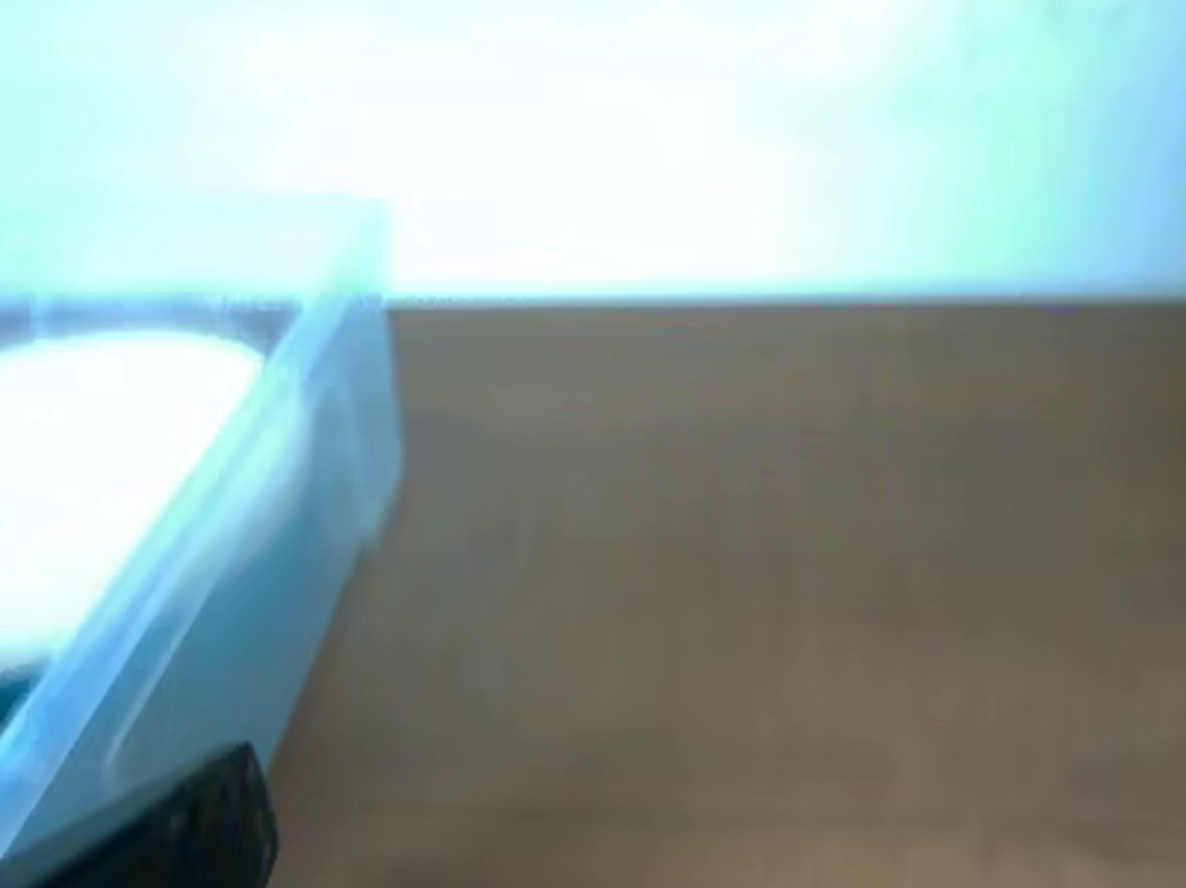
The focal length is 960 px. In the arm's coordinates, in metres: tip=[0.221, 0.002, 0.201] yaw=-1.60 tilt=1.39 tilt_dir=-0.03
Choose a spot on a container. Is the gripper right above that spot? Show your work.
Container: pixel (169, 682)
Spot straight below the gripper: below the picture
Offset right in the picture: about -0.161 m
Offset up in the picture: about 0.124 m
Picture right, in the arm's axes = (cos(yaw), sin(yaw)) = (cos(-1.60), sin(-1.60)) = (-0.029, -1.000)
Picture up, in the arm's axes = (-sin(yaw), cos(yaw)) = (1.000, -0.029)
Move = offset right * picture right + offset up * picture up = -0.161 * (-0.029, -1.000) + 0.124 * (1.000, -0.029) = (0.129, 0.157) m
Target = tip + move = (0.221, 0.002) + (0.129, 0.157) = (0.350, 0.159) m
Distance to move = sqrt(0.129^2 + 0.157^2) = 0.203 m
Lined up (within 0.02 m)? 0.203 >= 0.02, so no
